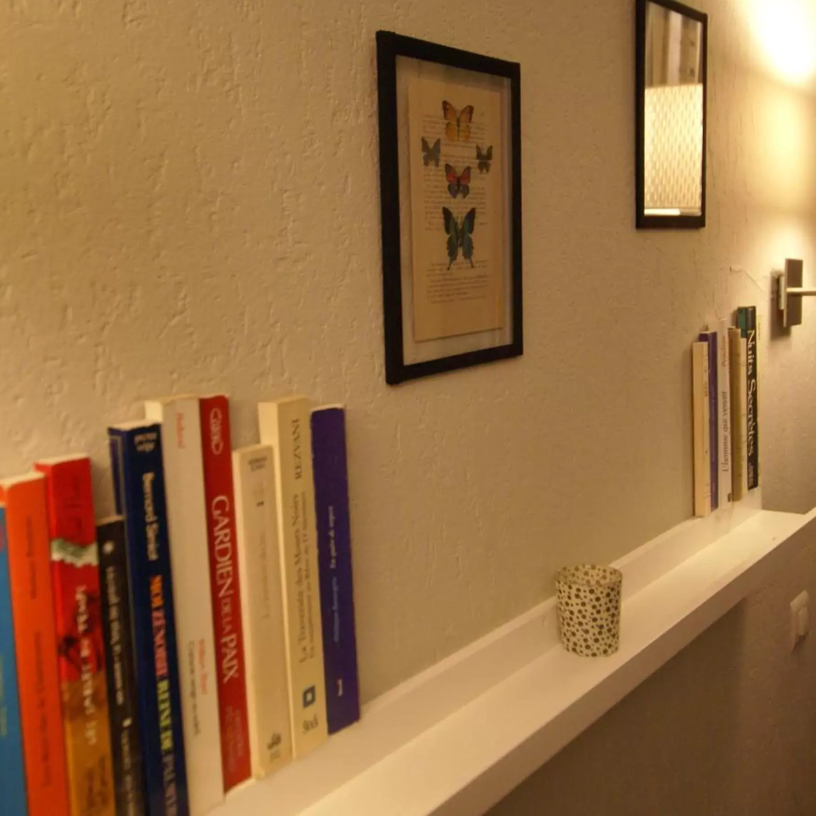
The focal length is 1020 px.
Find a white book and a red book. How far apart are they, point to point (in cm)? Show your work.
White book: at (190, 599), depth ≈ 56.1 cm
Red book: at (226, 591), depth ≈ 58.3 cm
Offset across the image ≈ 1.6 cm
Depth offset = 58.3 - 56.1 = 2.2 cm
Straight-line distance = √(offset across the image² + depth offset²) = √(1.6² + 2.2²) = 2.7 cm
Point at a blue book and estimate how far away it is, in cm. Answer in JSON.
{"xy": [335, 566], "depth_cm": 64.6}
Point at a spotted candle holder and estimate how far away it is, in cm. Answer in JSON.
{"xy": [589, 609], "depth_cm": 81.3}
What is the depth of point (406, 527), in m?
0.720
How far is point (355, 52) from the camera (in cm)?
66.3
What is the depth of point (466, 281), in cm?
74.6
